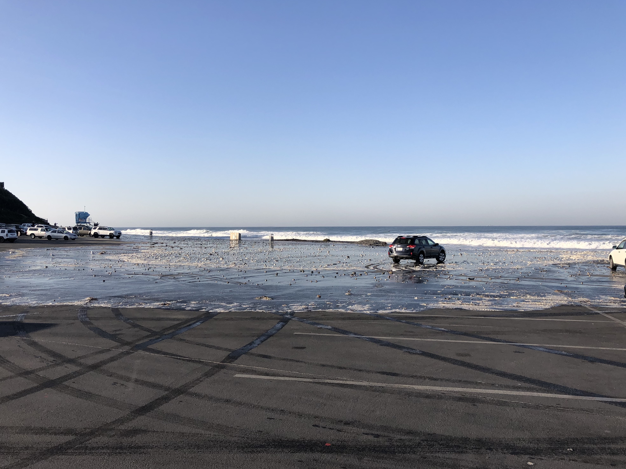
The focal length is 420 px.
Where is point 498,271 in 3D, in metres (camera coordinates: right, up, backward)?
(9.56, -1.92, -21.54)

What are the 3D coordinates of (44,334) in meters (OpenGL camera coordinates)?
(-5.48, -2.05, -8.59)

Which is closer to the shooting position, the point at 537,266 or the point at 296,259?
the point at 537,266

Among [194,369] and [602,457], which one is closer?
[602,457]

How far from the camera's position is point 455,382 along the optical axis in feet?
19.2

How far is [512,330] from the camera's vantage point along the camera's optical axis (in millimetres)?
8947

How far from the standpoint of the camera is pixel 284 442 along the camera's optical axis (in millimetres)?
4222

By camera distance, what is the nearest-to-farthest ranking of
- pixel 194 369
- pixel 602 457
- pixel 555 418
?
1. pixel 602 457
2. pixel 555 418
3. pixel 194 369

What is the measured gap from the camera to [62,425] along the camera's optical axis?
4.58m

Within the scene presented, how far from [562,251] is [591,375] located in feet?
139

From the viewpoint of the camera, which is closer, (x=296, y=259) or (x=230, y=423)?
(x=230, y=423)

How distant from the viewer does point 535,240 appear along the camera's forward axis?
203ft

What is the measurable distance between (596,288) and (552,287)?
158cm

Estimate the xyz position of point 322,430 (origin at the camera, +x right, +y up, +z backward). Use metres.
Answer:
(0.10, -2.10, -4.48)

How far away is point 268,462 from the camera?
387 centimetres

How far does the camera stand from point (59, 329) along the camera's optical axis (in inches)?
353

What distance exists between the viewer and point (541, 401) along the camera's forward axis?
5.18m

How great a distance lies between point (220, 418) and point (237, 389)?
875 millimetres

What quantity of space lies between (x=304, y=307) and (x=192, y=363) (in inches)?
201

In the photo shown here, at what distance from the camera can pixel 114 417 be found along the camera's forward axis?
479 cm

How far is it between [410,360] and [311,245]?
46047 mm

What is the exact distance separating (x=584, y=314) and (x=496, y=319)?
2501mm

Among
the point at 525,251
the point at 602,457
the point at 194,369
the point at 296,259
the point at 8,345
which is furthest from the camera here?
the point at 525,251
